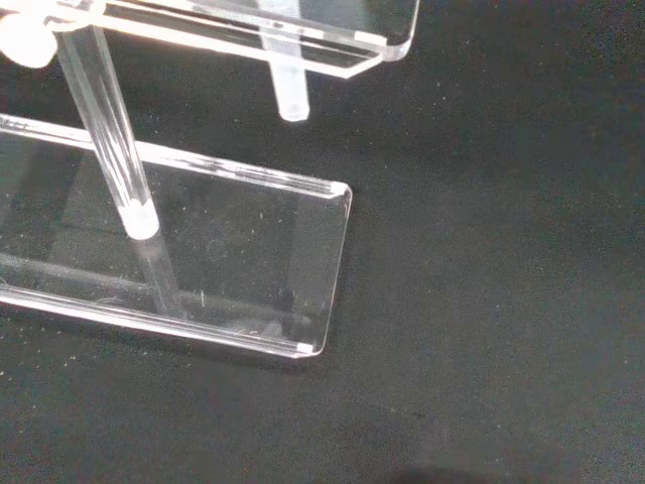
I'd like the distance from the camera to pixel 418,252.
roughly 32.0cm
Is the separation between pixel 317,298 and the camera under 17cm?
no
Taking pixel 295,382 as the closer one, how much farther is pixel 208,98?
roughly 7.2cm
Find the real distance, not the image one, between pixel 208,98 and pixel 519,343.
roughly 21.5cm
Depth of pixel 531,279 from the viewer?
roughly 31.9cm
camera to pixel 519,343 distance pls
roughly 30.2cm
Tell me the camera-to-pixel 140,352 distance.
roughly 28.2cm
